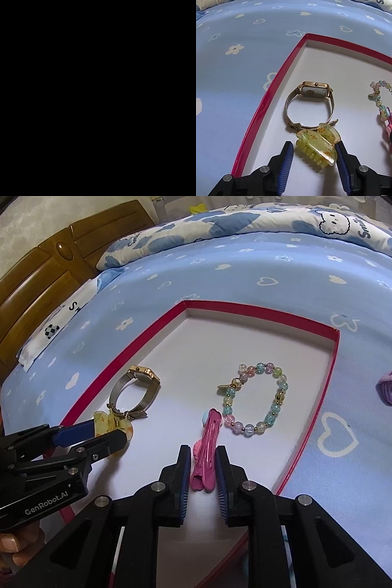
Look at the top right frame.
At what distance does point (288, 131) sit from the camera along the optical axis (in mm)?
138

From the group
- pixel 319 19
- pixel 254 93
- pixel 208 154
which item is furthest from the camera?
pixel 319 19

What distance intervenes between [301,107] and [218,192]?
12.7 centimetres

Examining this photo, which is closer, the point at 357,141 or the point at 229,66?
the point at 357,141

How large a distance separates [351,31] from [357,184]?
35.7cm

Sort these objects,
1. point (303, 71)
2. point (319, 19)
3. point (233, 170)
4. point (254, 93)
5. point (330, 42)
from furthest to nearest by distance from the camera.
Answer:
point (319, 19) > point (330, 42) > point (303, 71) > point (254, 93) > point (233, 170)

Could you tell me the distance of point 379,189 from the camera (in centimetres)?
4.2

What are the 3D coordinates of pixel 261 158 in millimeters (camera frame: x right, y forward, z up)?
(-35, 121, -61)

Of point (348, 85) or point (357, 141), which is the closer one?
point (357, 141)

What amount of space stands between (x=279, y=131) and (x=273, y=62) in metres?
0.124

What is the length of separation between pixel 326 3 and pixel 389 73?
0.472m

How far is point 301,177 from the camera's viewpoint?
10.8cm

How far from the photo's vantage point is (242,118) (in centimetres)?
15.0

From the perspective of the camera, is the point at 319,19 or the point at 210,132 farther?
the point at 319,19

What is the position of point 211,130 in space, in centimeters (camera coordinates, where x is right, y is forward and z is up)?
(-10.8, 13.9, -3.8)

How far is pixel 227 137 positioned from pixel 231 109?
39 millimetres

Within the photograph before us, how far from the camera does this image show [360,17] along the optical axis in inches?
15.17

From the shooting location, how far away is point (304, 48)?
23.4cm

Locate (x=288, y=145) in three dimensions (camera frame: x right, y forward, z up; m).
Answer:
(-0.005, 0.104, -0.039)

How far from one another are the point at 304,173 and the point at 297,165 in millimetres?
11

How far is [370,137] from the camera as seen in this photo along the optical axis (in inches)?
5.10

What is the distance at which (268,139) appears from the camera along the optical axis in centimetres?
13.3

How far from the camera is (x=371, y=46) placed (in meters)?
0.256
